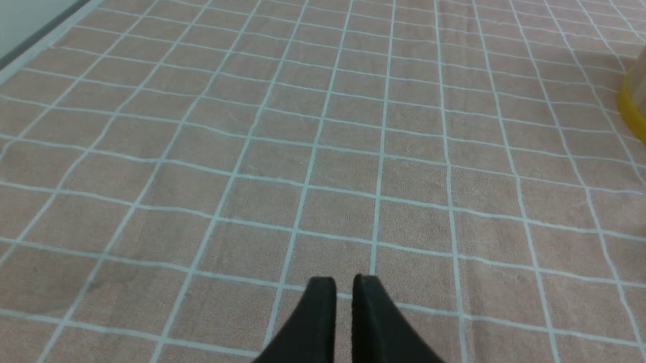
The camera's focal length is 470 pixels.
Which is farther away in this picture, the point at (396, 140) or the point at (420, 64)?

the point at (420, 64)

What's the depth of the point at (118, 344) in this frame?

22.2 cm

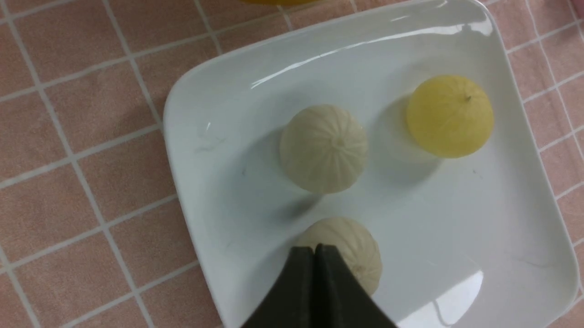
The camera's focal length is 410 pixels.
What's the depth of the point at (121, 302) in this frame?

22.2 cm

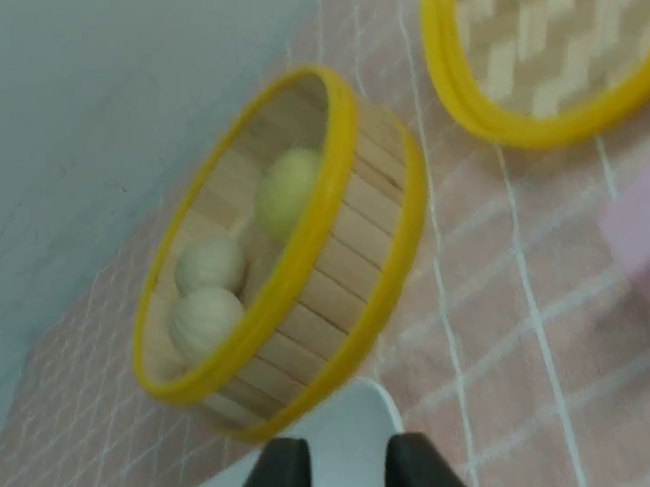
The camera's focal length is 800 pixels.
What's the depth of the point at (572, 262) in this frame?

33.5 cm

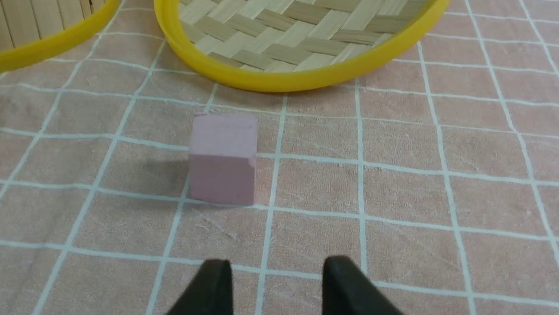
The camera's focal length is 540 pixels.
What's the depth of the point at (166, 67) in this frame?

37.4 cm

